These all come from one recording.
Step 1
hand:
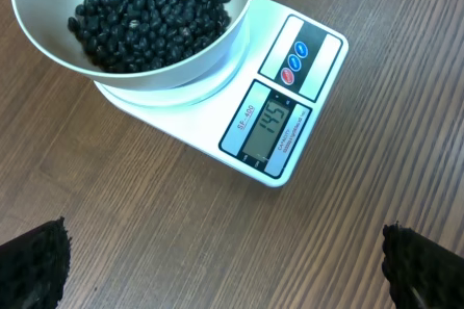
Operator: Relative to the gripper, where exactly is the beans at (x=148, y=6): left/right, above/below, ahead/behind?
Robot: left 6.8 centimeters, up 3.7 centimeters, forward 20.9 centimeters
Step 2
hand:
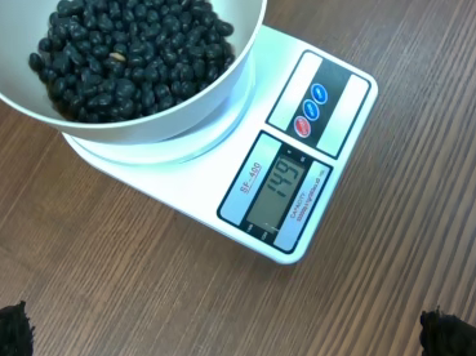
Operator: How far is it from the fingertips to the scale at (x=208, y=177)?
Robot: around 18.6 centimeters
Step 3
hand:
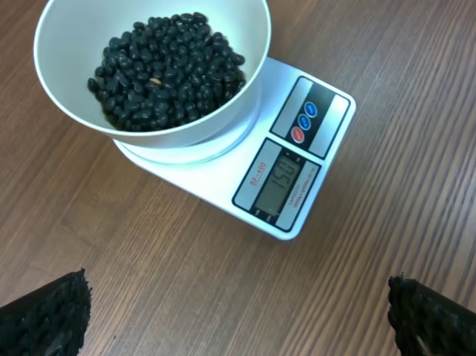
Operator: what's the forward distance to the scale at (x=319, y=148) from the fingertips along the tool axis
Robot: around 20.2 centimeters
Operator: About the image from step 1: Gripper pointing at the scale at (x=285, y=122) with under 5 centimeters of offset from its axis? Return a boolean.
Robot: false
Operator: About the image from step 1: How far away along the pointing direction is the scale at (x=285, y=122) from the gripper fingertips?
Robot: around 18.2 centimeters
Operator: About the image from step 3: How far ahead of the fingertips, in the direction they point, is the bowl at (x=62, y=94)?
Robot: around 15.9 centimeters
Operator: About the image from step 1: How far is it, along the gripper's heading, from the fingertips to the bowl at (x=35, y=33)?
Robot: around 15.2 centimeters
